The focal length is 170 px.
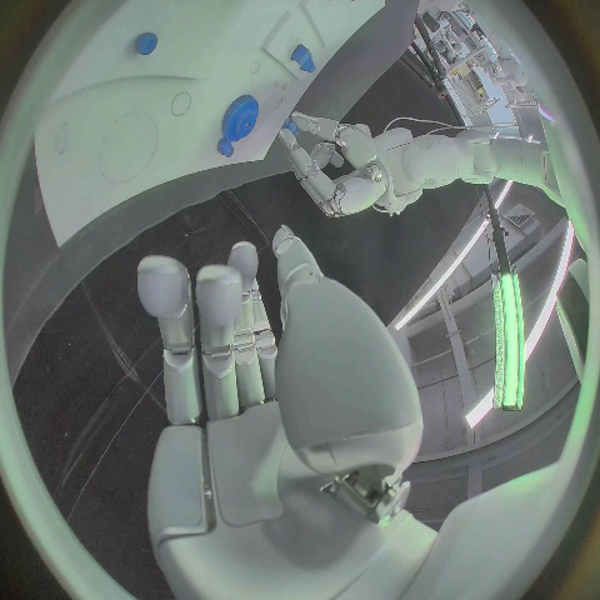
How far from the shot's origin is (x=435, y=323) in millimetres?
2174

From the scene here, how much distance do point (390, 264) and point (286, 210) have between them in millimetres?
648

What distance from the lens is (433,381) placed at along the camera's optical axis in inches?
75.45

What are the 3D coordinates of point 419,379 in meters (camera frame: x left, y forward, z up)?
(-1.979, 2.134, -1.009)

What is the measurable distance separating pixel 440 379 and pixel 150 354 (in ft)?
10.189

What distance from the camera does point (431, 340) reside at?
7.107 ft

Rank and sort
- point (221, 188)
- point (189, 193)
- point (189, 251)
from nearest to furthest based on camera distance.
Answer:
point (189, 193)
point (221, 188)
point (189, 251)

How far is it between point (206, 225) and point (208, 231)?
26 millimetres

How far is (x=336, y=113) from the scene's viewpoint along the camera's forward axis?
454 mm

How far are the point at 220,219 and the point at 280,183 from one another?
1.033 feet

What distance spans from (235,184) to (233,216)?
46.5cm

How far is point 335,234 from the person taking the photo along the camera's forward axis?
0.844m

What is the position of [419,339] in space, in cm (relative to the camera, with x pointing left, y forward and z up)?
(-211.5, 237.3, -53.7)

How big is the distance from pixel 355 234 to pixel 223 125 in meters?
0.791

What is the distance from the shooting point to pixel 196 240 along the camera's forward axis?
63.1cm

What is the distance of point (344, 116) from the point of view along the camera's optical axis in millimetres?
521

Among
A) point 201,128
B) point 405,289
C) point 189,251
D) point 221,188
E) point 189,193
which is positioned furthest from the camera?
point 405,289

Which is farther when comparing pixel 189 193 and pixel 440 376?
pixel 440 376

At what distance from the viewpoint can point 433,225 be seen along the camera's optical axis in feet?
2.440

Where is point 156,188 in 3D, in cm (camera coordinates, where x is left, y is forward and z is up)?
(18.1, 16.1, 11.8)

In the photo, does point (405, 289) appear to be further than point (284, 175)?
Yes

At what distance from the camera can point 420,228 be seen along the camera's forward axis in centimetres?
77.1

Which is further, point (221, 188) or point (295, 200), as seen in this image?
point (295, 200)
